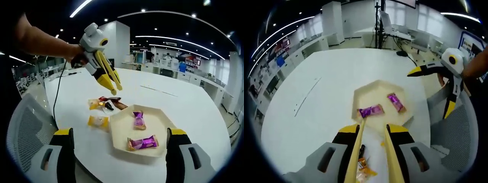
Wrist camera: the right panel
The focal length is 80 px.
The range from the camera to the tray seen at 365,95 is 32 cm.
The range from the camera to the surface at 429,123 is 23 cm.
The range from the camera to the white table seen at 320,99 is 31 cm.
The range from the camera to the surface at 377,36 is 141 cm.
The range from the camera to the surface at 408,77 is 39 cm.
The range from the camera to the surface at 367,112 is 25 cm.
